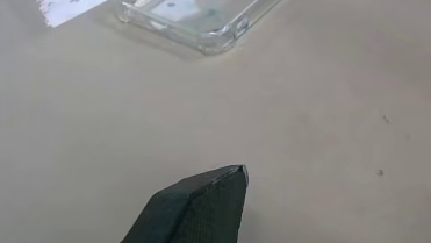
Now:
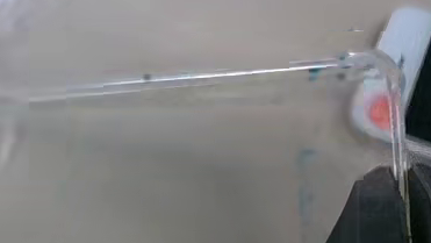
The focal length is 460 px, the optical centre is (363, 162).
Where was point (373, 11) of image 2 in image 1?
out of view
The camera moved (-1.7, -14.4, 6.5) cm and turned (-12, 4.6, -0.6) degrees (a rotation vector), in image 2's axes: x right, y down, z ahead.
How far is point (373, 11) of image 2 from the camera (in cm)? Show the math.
Same point in image 1: out of view, so can't triangulate
Estimated depth ≈ 16.7 cm
